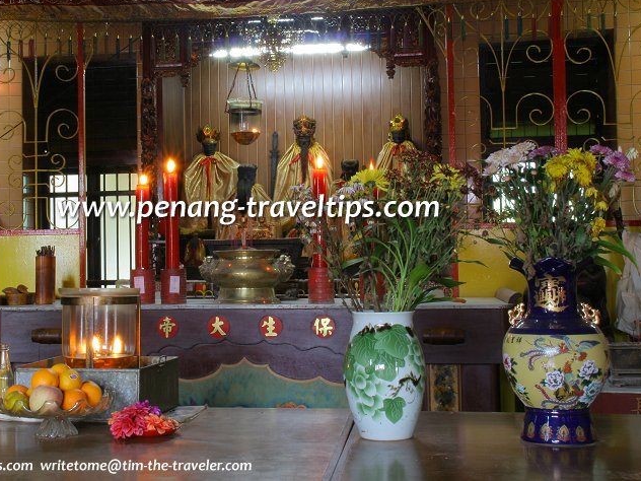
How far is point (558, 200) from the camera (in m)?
1.743
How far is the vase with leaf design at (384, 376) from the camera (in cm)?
175.3
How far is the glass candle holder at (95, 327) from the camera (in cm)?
221.5
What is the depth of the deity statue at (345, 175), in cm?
793.8
